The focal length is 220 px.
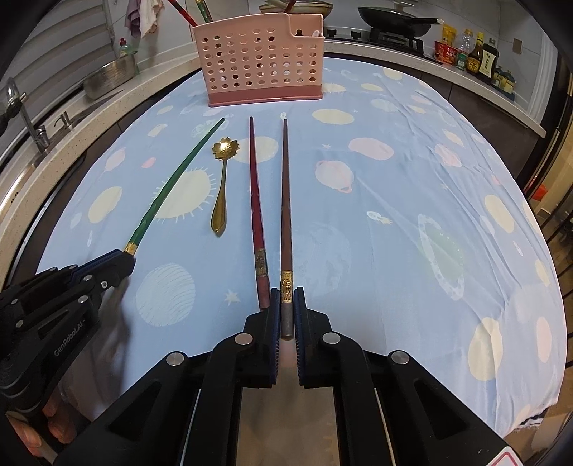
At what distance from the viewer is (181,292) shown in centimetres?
13.1

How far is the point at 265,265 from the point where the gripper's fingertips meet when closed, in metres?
0.028

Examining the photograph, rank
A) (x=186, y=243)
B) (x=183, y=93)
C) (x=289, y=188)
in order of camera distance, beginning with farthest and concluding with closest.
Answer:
(x=183, y=93), (x=289, y=188), (x=186, y=243)

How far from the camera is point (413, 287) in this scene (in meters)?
0.126

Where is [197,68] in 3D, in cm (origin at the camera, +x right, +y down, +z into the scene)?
(-26.6, -50.8, 46.8)

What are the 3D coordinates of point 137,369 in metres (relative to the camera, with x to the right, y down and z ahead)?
(-0.096, 0.082, 0.100)

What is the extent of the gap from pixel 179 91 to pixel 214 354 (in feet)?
1.760

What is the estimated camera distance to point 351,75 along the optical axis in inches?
14.81

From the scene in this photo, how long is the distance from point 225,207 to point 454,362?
0.199m

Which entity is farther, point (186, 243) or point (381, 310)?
point (186, 243)

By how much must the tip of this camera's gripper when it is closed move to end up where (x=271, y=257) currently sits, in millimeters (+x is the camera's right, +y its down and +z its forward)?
(-12, -26, 14)

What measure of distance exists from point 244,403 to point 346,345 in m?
0.071

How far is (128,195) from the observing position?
0.616 feet

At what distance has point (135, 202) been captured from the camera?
0.181 meters

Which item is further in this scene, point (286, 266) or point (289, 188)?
point (289, 188)

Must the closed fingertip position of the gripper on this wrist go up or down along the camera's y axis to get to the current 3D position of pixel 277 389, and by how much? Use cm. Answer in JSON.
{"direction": "down", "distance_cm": 4.2}

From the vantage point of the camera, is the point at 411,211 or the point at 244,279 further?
the point at 411,211

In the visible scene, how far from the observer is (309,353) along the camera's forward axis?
0.228 feet

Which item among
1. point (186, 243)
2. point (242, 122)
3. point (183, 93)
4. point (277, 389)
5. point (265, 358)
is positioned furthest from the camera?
point (183, 93)

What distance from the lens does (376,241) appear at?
0.481 feet

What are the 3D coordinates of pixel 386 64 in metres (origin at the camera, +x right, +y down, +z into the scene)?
(0.314, -0.558, 0.485)

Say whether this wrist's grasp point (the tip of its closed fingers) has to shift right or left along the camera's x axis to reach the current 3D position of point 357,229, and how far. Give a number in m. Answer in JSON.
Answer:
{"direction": "right", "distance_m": 0.049}

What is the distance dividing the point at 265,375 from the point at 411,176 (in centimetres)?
20.4

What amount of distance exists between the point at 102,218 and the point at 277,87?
288mm

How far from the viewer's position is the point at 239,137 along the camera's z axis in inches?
8.91

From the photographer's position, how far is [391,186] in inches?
6.92

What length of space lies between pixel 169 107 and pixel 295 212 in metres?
0.355
